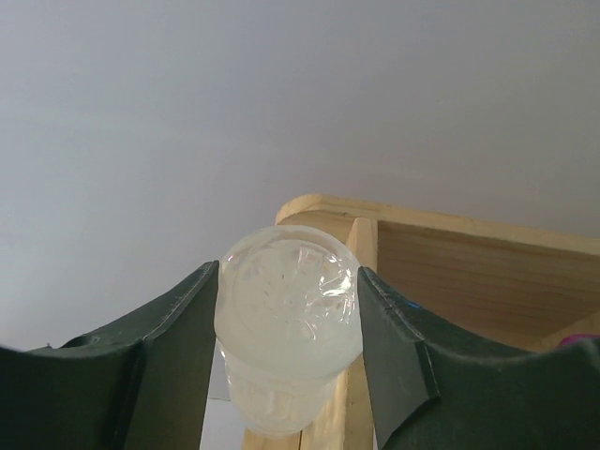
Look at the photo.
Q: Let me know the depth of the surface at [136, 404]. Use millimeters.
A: From where the picture was taken, the surface at [136, 404] is about 66 mm away.
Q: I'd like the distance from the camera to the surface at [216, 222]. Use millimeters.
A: Looking through the camera, the surface at [216, 222] is about 456 mm away.
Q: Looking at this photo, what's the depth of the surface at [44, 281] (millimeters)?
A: The camera depth at the surface at [44, 281] is 517 mm.
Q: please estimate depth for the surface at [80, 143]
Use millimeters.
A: The surface at [80, 143] has a depth from the camera of 429 mm.
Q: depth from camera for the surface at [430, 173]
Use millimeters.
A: The depth of the surface at [430, 173] is 411 mm.
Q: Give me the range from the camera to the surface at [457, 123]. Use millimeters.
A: Judging by eye, the surface at [457, 123] is 387 mm from the camera.
